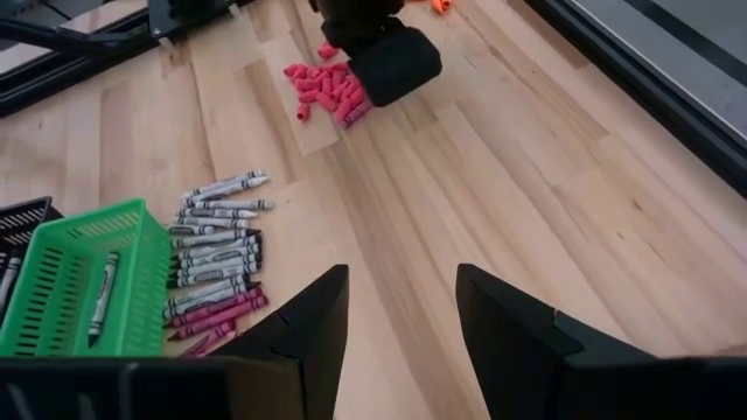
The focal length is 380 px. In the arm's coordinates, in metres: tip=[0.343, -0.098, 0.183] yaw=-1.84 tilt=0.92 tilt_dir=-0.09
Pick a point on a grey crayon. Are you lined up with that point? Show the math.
Grey crayon: at (235, 223)
Where the gripper would land, going straight down: (445, 373)
Gap right in the image ≈ -0.182 m
Gap up in the image ≈ 0.134 m
Image right, in the arm's axes = (cos(yaw), sin(yaw)) = (cos(-1.84), sin(-1.84)) = (-0.266, -0.964)
Image up, in the arm's axes = (-sin(yaw), cos(yaw)) = (0.964, -0.266)
Move = gap right * image right + gap up * image up = -0.182 * (-0.266, -0.964) + 0.134 * (0.964, -0.266) = (0.178, 0.140) m
Target = tip + move = (0.343, -0.098) + (0.178, 0.140) = (0.521, 0.042) m
Length of the move = sqrt(0.178^2 + 0.140^2) = 0.226 m
Lined up (within 0.02 m)? 0.226 >= 0.02, so no
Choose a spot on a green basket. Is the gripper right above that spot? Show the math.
Green basket: at (53, 302)
Where the gripper would land, going straight down: (445, 373)
Gap right in the image ≈ -0.338 m
Gap up in the image ≈ 0.061 m
Image right, in the arm's axes = (cos(yaw), sin(yaw)) = (cos(-1.84), sin(-1.84)) = (-0.266, -0.964)
Image up, in the arm's axes = (-sin(yaw), cos(yaw)) = (0.964, -0.266)
Move = gap right * image right + gap up * image up = -0.338 * (-0.266, -0.964) + 0.061 * (0.964, -0.266) = (0.149, 0.310) m
Target = tip + move = (0.343, -0.098) + (0.149, 0.310) = (0.492, 0.212) m
Length of the move = sqrt(0.149^2 + 0.310^2) = 0.344 m
Lined up (within 0.02 m)? 0.344 >= 0.02, so no
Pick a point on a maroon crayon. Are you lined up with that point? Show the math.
Maroon crayon: at (193, 328)
Where the gripper would land, going straight down: (445, 373)
Gap right in the image ≈ -0.206 m
Gap up in the image ≈ 0.039 m
Image right, in the arm's axes = (cos(yaw), sin(yaw)) = (cos(-1.84), sin(-1.84)) = (-0.266, -0.964)
Image up, in the arm's axes = (-sin(yaw), cos(yaw)) = (0.964, -0.266)
Move = gap right * image right + gap up * image up = -0.206 * (-0.266, -0.964) + 0.039 * (0.964, -0.266) = (0.092, 0.188) m
Target = tip + move = (0.343, -0.098) + (0.092, 0.188) = (0.435, 0.090) m
Length of the move = sqrt(0.092^2 + 0.188^2) = 0.209 m
Lined up (within 0.02 m)? 0.209 >= 0.02, so no
